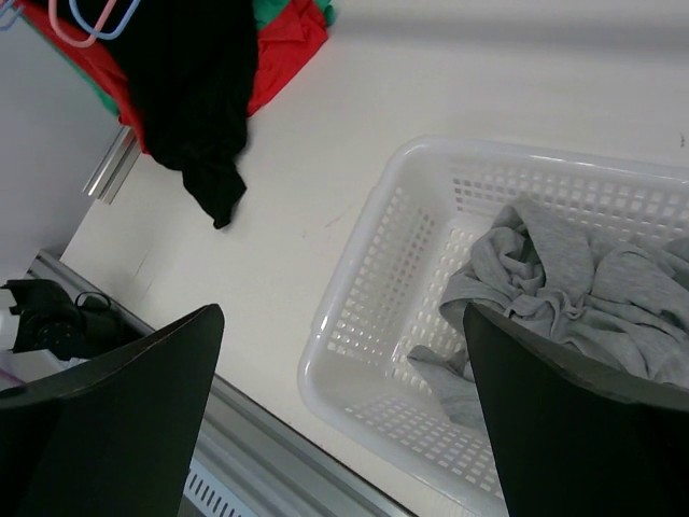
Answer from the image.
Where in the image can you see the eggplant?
I don't see any eggplant in this image.
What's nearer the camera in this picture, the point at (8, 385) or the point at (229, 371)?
Of the point at (8, 385) and the point at (229, 371), the shallower in depth is the point at (229, 371).
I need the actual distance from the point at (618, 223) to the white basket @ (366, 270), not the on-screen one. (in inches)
The point at (618, 223) and the white basket @ (366, 270) are 8.3 inches apart.
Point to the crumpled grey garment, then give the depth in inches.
(581, 280), 12.6 inches
